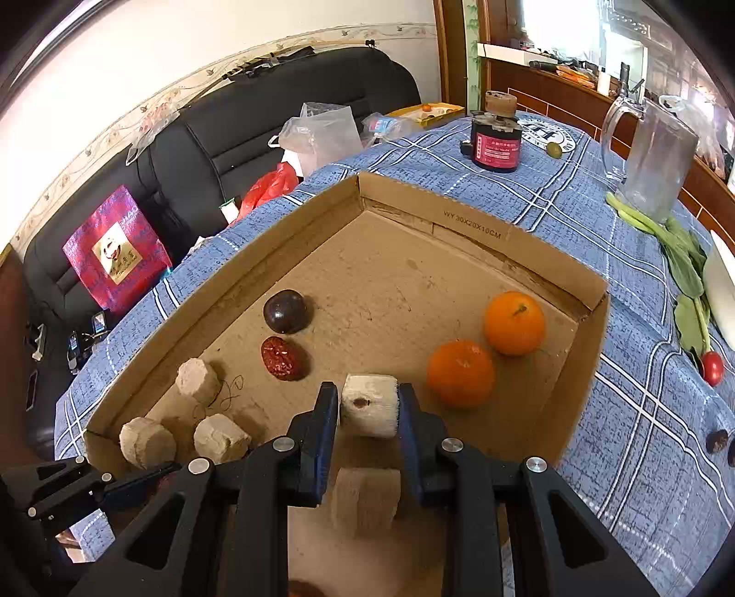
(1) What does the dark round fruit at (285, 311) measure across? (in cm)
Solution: Approx. 2.7 centimeters
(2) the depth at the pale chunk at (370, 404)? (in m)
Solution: Approx. 0.110 meters
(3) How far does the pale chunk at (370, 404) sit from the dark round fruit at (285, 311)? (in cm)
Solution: Approx. 8.0 centimeters
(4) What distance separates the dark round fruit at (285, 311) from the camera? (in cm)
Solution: Approx. 16.1 centimeters
